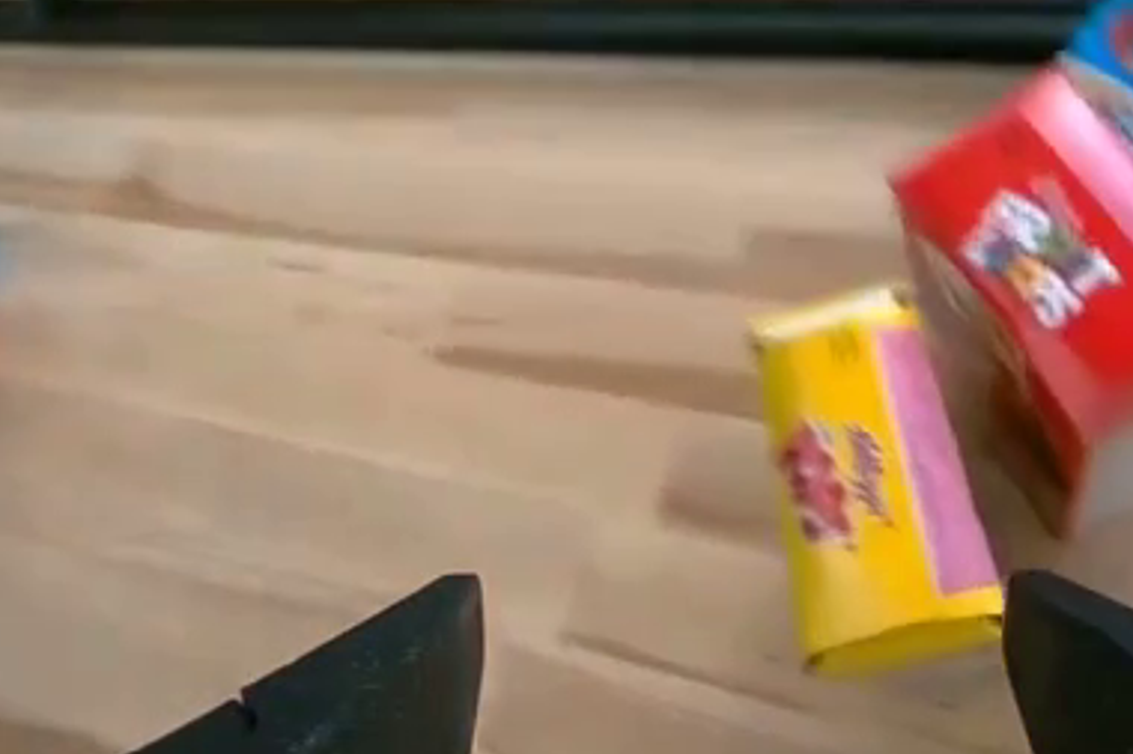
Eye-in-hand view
Q1. How much length does the yellow cereal carton at column 892, row 564 have?
A. 0.074 m
B. 0.136 m
C. 0.252 m
D. 0.040 m
A1. A.

Q2. Let me know whether the yellow cereal carton at column 892, row 564 exceeds 0.06 m in width.
A. Yes
B. No
A2. B.

Q3. Tell me the distance from the camera to the yellow cereal carton at column 892, row 564.
A. 0.094 m
B. 0.184 m
A3. B.

